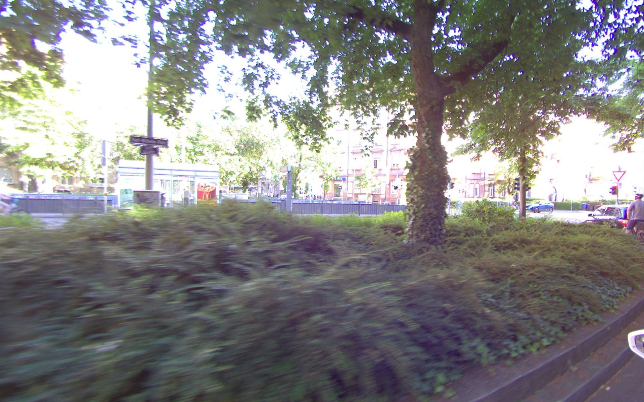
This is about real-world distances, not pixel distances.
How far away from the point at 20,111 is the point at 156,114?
33.4m

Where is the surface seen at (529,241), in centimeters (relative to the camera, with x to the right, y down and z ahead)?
(384, 69, 618)

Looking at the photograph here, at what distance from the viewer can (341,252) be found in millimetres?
4951

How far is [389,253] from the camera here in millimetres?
5633

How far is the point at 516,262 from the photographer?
14.1 feet

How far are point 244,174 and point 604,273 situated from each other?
38.7 meters

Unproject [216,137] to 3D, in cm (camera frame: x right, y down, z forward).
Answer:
(-1202, -704, 3673)

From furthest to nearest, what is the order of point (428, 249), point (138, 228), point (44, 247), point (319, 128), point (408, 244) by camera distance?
1. point (319, 128)
2. point (408, 244)
3. point (428, 249)
4. point (138, 228)
5. point (44, 247)

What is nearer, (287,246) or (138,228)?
(138,228)

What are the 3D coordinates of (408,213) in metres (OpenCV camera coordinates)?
(1.52, 0.17, 5.97)

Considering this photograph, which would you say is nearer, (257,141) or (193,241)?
(193,241)

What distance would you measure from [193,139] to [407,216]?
130 ft

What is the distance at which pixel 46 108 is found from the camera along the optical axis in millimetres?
30674

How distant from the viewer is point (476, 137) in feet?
42.5

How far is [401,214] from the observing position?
19.9ft

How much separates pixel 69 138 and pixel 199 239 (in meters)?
38.5

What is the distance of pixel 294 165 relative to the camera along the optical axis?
38974 mm

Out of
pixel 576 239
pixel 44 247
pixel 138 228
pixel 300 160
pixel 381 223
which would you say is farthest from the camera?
pixel 300 160

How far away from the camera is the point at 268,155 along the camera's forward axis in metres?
37.0

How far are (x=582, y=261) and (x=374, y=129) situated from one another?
20.2ft

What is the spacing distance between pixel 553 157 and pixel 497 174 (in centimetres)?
1288

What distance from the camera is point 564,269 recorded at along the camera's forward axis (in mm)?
4766

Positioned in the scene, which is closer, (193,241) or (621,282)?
(193,241)
